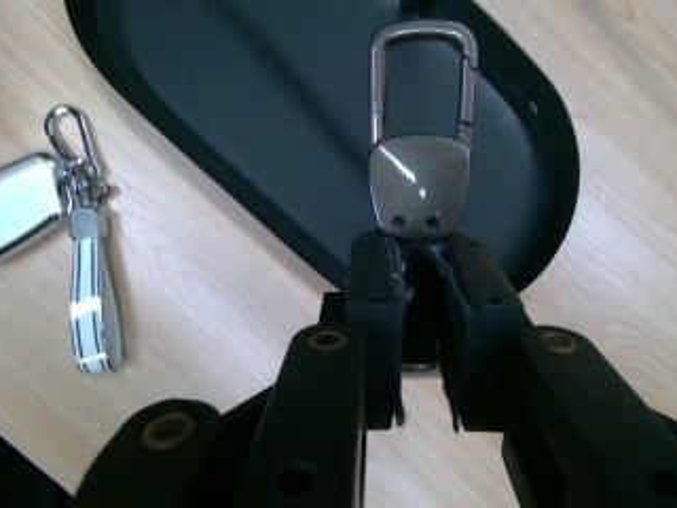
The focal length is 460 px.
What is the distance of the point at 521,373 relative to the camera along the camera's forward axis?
69mm

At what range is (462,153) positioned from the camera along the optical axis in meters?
0.10

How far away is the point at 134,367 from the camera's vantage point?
0.27m

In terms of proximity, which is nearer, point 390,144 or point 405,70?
point 390,144

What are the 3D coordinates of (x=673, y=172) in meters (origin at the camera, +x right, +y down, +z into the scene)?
(0.199, -0.049, 0.256)

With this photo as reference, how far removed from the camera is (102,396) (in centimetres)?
27.1

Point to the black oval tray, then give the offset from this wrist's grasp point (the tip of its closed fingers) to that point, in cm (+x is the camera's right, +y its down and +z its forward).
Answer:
[248,109], offset (-6.7, -8.7, 14.8)

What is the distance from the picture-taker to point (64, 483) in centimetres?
27.3

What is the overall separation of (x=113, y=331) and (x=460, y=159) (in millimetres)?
227

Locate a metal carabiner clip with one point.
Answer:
(419,128)

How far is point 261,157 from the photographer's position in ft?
0.85

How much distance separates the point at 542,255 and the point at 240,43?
20.2 cm

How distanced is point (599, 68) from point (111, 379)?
0.33m

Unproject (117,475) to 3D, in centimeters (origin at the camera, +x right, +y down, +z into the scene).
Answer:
(-2.4, 2.4, 5.1)

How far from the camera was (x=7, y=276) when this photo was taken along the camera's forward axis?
10.62 inches

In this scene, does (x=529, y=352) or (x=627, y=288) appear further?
(x=627, y=288)

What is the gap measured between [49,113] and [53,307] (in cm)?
10.7

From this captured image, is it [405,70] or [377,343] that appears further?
[405,70]

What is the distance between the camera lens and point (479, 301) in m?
0.08
